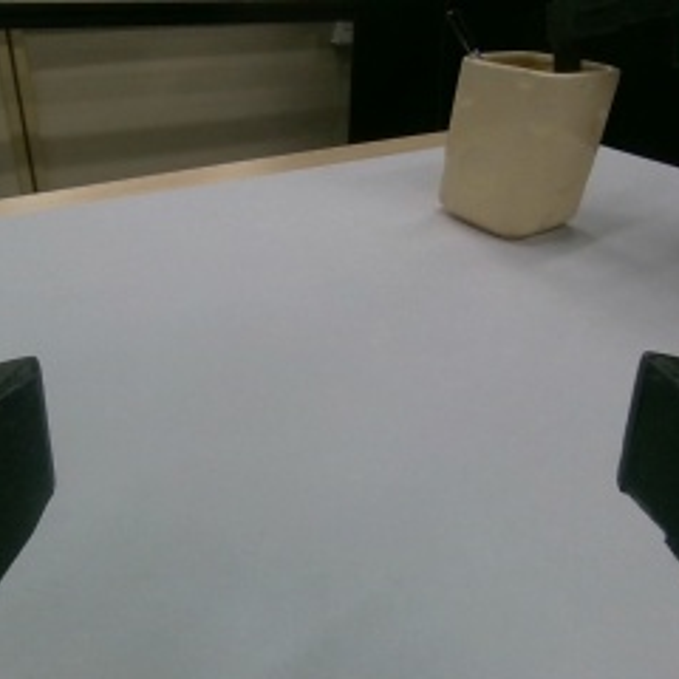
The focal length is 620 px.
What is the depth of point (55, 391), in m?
0.27
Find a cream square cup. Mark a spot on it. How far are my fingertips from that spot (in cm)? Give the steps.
Where the fingertips would meet: pixel (327, 381), depth ≈ 11.4 cm
Cream square cup: pixel (530, 111), depth ≈ 37.7 cm
Forward = object depth − fingertip depth = 37.7 − 11.4 = 26.3 cm
Right of the fingertips ≈ 14.8 cm
Down from the fingertips ≈ -14.9 cm
Total distance = √(forward² + right² + down²) = √(26.3² + 14.8² + (-14.9)²) = 33.7 cm
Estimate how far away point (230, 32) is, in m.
1.59
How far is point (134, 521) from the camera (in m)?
0.21
